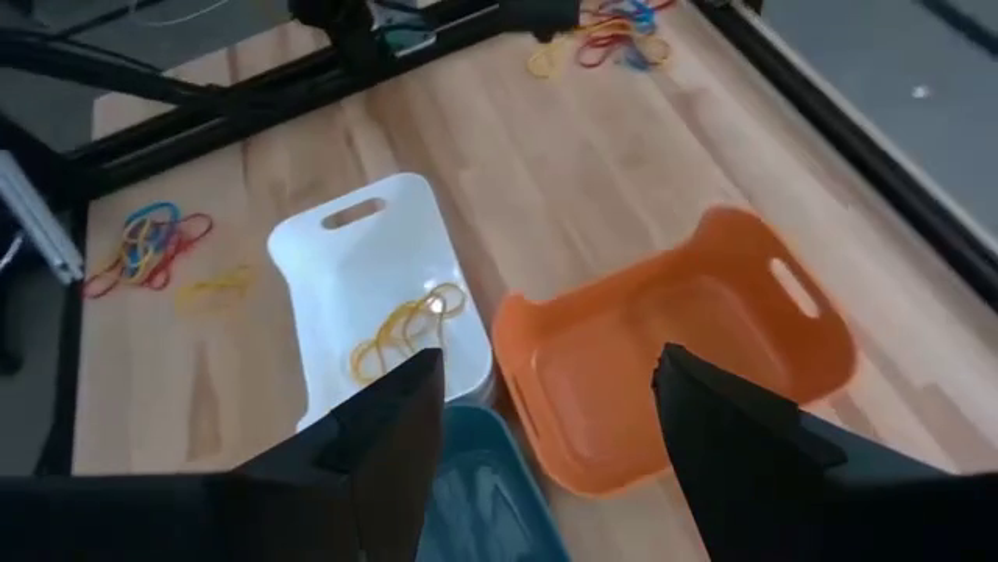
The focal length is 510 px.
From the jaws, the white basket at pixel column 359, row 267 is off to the left as seen in the photo.
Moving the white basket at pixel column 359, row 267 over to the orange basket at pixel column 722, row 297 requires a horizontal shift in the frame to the right.
